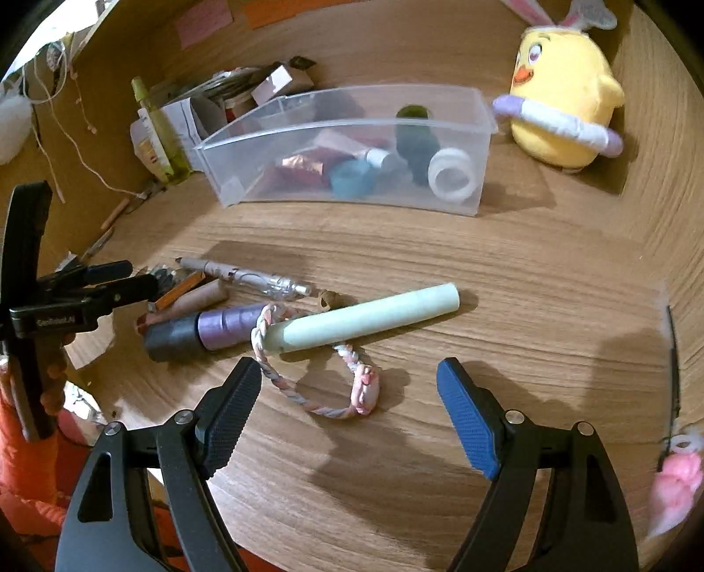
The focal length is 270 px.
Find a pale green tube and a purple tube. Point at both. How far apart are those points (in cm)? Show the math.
Pale green tube: at (343, 324), depth ≈ 13.1 cm
Purple tube: at (221, 328), depth ≈ 13.8 cm
Gap in the image plane ≈ 6.8 cm
Depth gap = 13.8 - 13.1 = 0.7 cm
Total distance = √(gap in the image plane² + depth gap²) = √(6.8² + 0.7²) = 6.8 cm
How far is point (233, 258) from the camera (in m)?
0.207
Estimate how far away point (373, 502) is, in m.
0.089
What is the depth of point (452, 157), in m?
0.155
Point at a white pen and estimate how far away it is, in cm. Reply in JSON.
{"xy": [277, 287], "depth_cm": 16.6}
